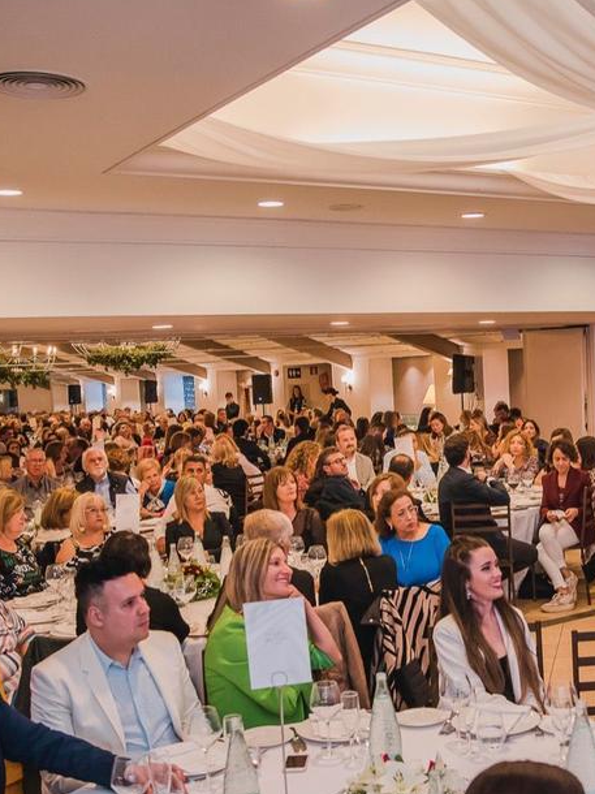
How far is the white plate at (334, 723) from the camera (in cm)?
339.3
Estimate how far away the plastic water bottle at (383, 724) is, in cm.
293.6
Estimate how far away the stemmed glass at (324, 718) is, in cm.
335.9
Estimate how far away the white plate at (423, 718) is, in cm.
354.5
